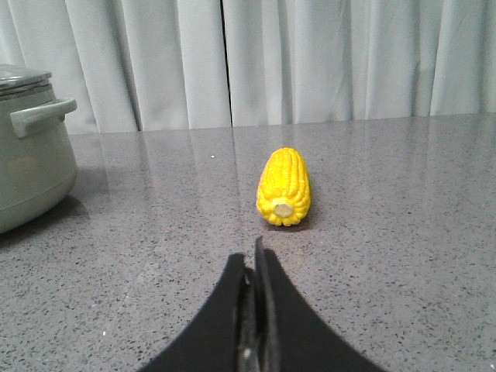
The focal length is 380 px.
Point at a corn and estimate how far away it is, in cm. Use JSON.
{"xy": [284, 187], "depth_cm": 34.8}
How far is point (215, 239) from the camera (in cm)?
35.2
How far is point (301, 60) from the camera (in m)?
0.725
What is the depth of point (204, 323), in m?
0.077
